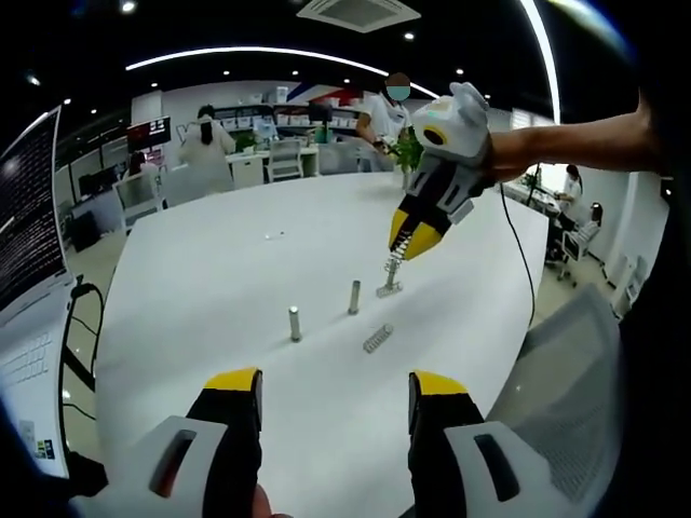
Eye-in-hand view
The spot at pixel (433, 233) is 169 mm above the tabletop.
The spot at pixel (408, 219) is 169 mm above the tabletop.
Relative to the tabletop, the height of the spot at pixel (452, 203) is 201 mm.
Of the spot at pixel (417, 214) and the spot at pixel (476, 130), the spot at pixel (476, 130) is higher.
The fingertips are 142 mm off the tabletop.
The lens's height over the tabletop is 255 mm.
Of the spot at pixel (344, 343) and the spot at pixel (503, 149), the spot at pixel (344, 343) is lower.
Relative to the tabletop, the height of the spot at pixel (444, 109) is 296 mm.
